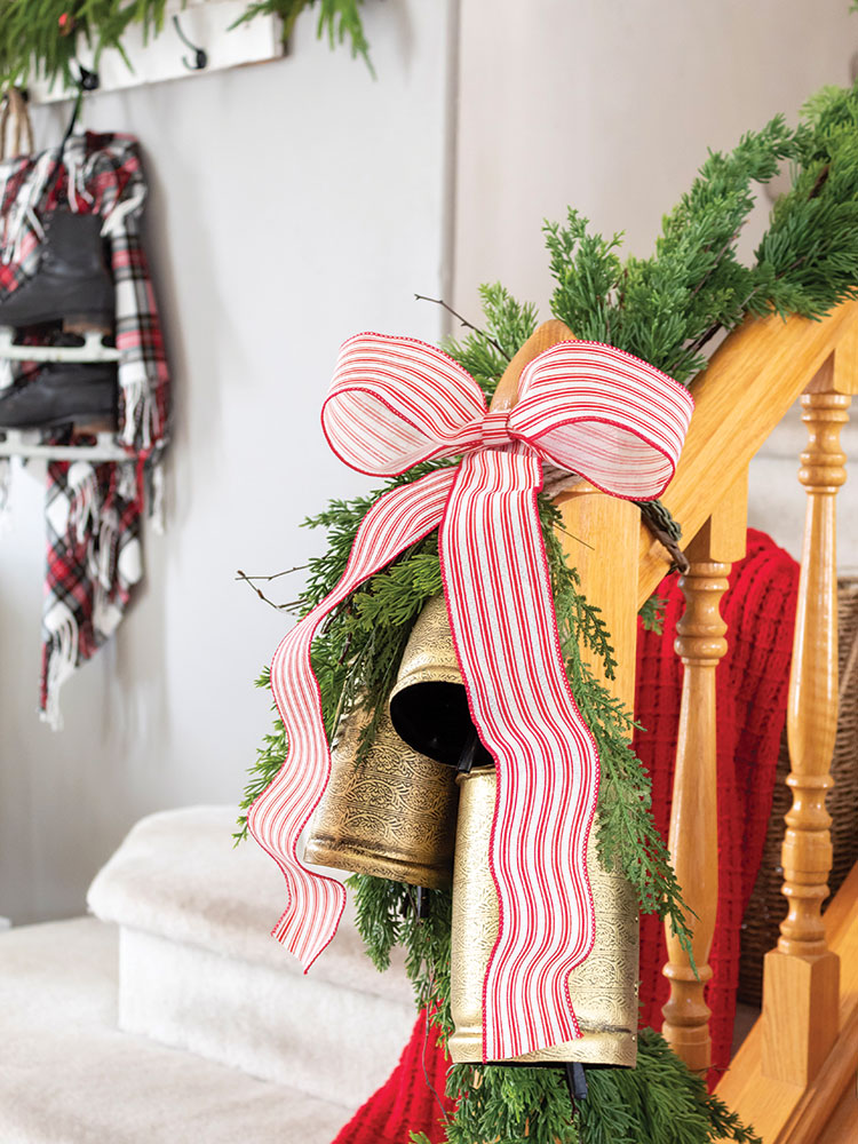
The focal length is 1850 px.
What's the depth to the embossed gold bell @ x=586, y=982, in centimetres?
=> 130.6 centimetres
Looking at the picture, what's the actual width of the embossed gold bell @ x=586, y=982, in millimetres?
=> 152 millimetres
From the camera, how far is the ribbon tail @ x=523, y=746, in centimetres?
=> 124.6 centimetres
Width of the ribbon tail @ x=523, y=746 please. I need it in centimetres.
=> 6.8 centimetres
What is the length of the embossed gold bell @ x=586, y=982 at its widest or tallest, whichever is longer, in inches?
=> 9.1 inches
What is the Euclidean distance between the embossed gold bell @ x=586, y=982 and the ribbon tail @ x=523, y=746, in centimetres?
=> 18.8 centimetres
